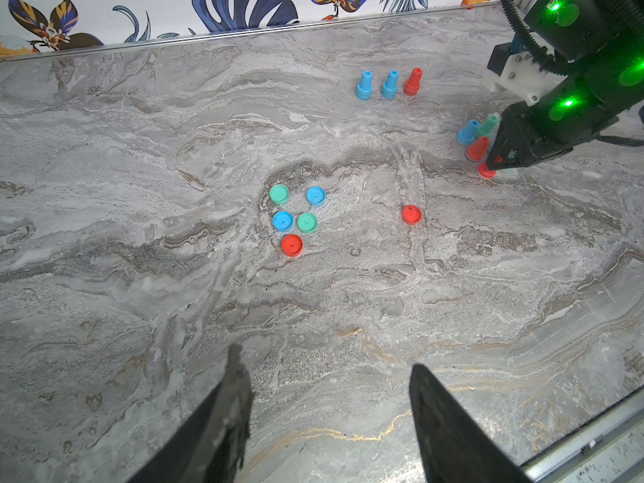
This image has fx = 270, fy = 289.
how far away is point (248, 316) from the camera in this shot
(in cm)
31.0 centimeters

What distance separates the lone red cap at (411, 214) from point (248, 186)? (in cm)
23.0 centimeters

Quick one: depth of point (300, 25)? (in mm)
551 millimeters

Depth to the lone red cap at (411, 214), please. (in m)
0.373 meters

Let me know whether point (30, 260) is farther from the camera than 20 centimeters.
yes

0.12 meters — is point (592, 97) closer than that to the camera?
no

